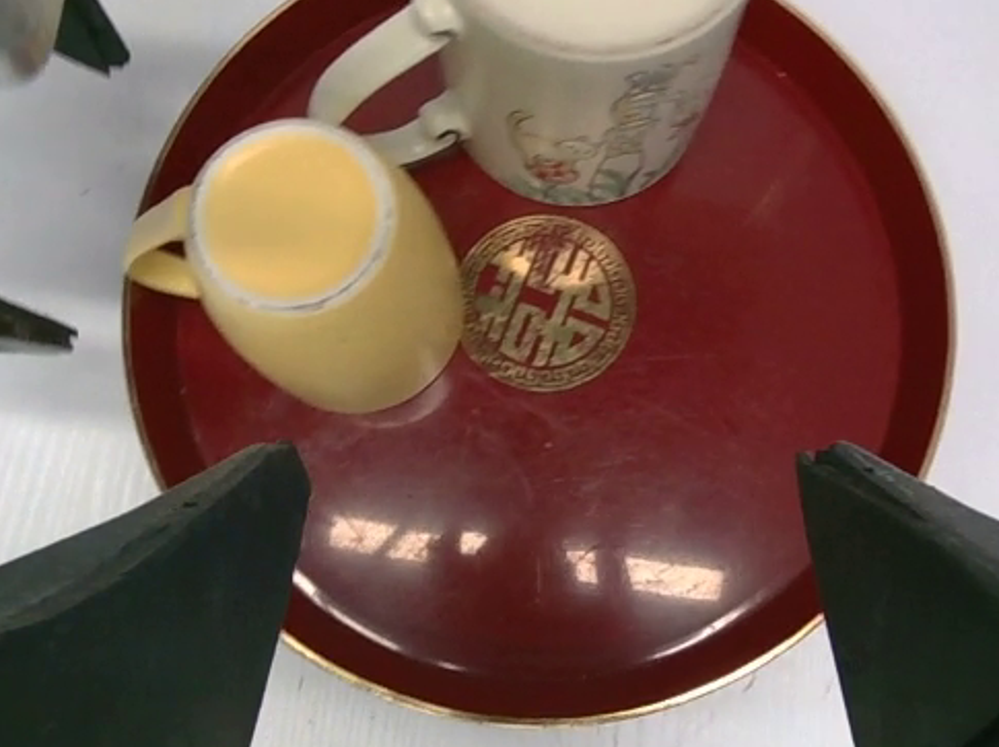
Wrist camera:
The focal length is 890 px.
Would a rightward sideways sweep of the gripper, in the camera's view, be the direction that could clip the mug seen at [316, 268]?
no

To keep the mug in the shot while discarding one half, right or left, which half goes?
right

